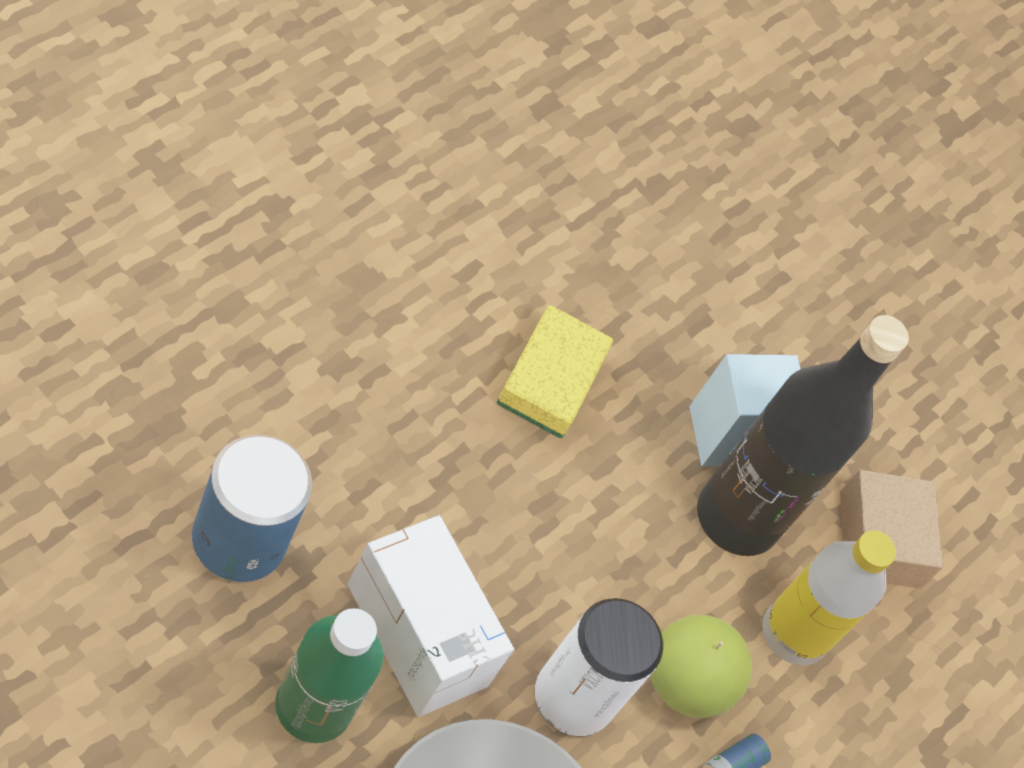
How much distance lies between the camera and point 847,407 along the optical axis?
159.2 cm

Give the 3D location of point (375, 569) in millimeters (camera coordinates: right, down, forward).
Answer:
(-102, 139, 1601)

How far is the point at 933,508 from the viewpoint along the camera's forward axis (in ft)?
5.888

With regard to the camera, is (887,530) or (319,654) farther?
(887,530)

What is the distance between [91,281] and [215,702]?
0.371 meters

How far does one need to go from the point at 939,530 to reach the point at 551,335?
0.377 m

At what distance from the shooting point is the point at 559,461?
5.802ft

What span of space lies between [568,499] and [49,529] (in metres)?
0.419

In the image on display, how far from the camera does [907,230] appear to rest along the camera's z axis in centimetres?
199.7

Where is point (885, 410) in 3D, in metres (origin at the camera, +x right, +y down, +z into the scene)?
(0.329, 0.023, 1.886)

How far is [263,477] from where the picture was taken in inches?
61.50

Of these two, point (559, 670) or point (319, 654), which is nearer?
point (319, 654)

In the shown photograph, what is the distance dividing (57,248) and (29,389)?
13.4 cm

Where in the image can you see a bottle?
(797, 444)

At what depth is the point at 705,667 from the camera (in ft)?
5.347

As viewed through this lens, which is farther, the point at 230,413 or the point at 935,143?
the point at 935,143

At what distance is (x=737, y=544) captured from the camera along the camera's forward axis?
1.756 metres

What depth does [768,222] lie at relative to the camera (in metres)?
1.955
